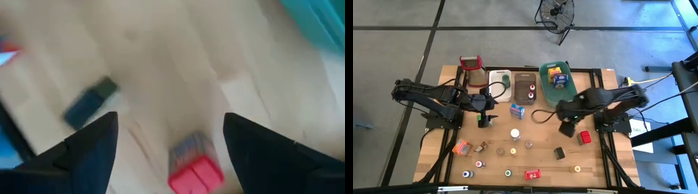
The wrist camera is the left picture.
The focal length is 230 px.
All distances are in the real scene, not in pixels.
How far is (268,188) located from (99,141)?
0.06m

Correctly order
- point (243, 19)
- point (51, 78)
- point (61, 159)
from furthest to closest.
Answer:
point (51, 78), point (243, 19), point (61, 159)

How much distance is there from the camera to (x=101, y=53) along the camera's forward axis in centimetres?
34.1

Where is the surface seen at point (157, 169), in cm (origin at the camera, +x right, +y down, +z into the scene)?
(-2.5, 11.9, 39.2)

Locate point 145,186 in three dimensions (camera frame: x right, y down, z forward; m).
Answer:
(-0.046, 0.151, 0.401)

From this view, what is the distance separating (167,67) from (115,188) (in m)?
0.23

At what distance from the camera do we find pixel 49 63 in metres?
0.34

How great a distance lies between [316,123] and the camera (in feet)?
1.21

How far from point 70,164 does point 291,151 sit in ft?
0.21

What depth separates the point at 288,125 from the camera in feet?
1.21

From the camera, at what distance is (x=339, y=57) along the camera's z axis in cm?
34.1

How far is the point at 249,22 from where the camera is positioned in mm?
329

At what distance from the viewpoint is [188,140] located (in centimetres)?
36.9

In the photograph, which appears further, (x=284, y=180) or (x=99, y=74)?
(x=99, y=74)

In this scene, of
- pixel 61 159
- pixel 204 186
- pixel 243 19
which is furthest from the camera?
pixel 243 19

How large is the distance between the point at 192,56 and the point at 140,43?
0.08 metres

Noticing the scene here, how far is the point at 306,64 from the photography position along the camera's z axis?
34.4 cm

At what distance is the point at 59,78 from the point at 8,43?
3.48 inches

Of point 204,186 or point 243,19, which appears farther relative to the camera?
point 243,19

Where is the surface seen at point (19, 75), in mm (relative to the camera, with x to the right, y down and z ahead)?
(-245, -34, 350)

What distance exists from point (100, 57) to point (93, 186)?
294 mm

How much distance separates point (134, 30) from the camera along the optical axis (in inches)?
13.06

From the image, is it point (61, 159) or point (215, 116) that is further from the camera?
point (215, 116)
